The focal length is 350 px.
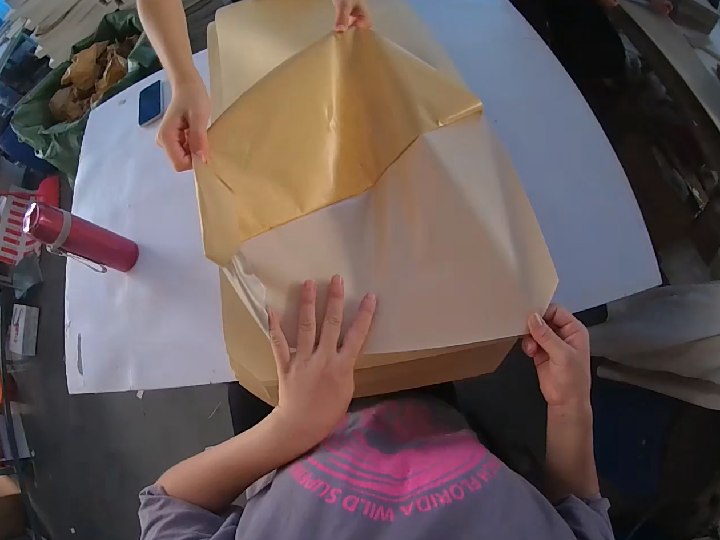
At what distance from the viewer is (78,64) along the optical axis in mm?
888

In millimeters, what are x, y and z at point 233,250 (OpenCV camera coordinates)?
(-125, -20, 332)

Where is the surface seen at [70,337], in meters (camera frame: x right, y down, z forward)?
(-0.634, 0.145, 0.569)

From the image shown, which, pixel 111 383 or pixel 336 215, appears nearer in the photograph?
pixel 336 215

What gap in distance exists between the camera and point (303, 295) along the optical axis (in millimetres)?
350

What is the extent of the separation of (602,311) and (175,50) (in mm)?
1334

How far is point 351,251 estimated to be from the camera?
390 mm

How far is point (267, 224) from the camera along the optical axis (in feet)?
1.193

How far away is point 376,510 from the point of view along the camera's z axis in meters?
0.234

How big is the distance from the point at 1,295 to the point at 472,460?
2.657 metres

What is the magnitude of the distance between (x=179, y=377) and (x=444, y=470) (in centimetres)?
45.9

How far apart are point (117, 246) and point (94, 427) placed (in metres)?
1.347

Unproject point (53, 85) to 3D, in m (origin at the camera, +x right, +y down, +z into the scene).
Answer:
(-1.291, -0.871, 0.934)

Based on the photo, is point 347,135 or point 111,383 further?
point 111,383

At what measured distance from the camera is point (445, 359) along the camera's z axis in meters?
0.426

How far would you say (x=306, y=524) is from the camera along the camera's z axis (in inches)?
8.46

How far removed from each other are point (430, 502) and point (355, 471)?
7.3 centimetres

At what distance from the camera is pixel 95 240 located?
487 millimetres

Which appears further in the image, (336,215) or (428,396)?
(428,396)

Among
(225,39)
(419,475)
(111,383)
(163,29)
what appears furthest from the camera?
(225,39)

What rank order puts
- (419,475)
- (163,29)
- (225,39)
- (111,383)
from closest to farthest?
(419,475)
(163,29)
(111,383)
(225,39)

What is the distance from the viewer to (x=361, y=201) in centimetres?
42.4

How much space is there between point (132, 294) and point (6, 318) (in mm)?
1963
